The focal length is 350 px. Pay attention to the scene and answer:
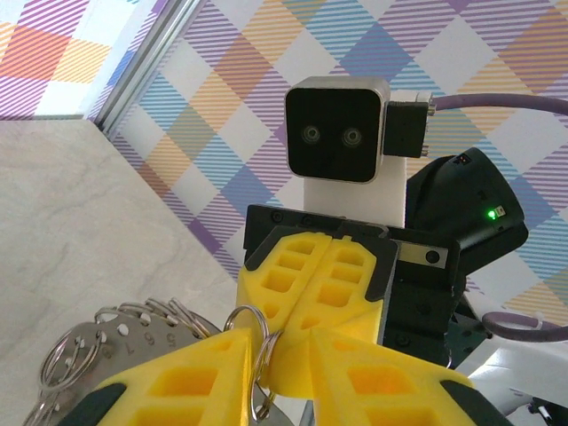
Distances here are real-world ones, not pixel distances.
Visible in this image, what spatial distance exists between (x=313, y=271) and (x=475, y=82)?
0.580 meters

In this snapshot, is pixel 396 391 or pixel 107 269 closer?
pixel 396 391

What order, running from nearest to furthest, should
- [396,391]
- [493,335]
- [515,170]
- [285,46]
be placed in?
[396,391] → [493,335] → [515,170] → [285,46]

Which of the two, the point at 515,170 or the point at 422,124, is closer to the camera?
the point at 422,124

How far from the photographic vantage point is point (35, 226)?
1.584 feet

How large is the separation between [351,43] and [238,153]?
0.296 m

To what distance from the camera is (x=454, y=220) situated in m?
0.212

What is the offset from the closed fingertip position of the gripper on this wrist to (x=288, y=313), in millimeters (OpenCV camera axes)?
(2, -5, 12)

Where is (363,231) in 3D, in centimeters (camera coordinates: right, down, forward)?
(3.6, 0.7, 14.8)

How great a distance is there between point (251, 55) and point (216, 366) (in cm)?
67.6

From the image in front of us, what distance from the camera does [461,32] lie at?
1.786 feet

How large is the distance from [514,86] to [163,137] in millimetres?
662

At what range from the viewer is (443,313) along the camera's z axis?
0.498ft

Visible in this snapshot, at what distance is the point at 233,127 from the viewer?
708 mm

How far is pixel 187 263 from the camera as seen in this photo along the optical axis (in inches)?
25.65

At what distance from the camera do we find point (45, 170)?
55.9 centimetres

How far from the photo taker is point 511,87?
54.4 cm

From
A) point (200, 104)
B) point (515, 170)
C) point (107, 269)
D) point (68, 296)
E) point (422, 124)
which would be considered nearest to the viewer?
point (422, 124)

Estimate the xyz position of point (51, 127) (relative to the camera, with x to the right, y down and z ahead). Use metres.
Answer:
(-0.418, -0.159, 0.633)

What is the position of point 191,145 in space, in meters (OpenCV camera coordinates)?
(-0.189, -0.147, 0.750)

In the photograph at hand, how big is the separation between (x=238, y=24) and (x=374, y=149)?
2.007ft

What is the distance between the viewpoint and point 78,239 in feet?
1.705

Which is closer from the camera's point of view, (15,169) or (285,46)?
(15,169)

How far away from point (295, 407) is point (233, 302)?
214mm

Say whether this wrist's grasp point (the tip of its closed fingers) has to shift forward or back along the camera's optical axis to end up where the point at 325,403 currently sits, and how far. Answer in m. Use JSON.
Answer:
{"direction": "back", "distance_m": 0.022}

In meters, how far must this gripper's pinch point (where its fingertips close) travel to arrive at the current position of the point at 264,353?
0.006

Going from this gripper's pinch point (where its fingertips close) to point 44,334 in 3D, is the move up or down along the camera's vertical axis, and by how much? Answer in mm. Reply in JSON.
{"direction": "down", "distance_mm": 105}
